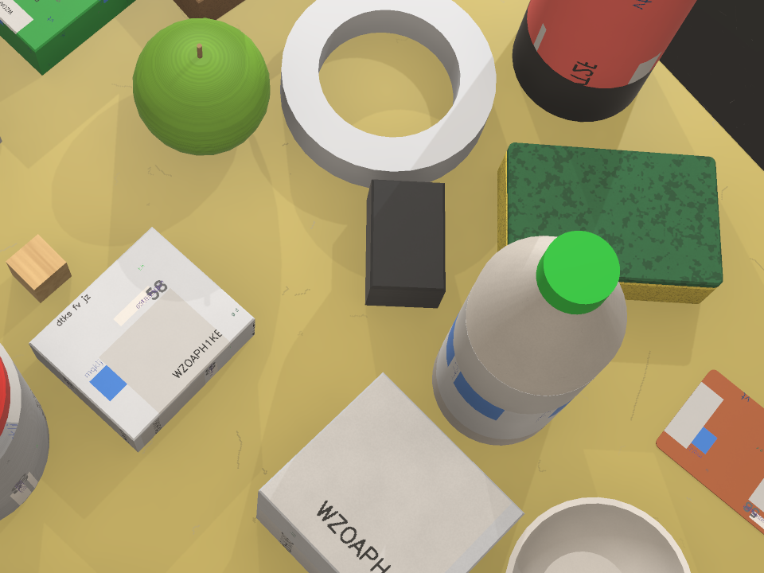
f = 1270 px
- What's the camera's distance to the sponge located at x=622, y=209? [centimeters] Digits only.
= 65.2
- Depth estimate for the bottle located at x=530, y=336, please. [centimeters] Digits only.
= 51.2
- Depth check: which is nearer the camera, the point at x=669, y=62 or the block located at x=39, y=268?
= block located at x=39, y=268
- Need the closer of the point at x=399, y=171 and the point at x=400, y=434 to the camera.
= point at x=400, y=434
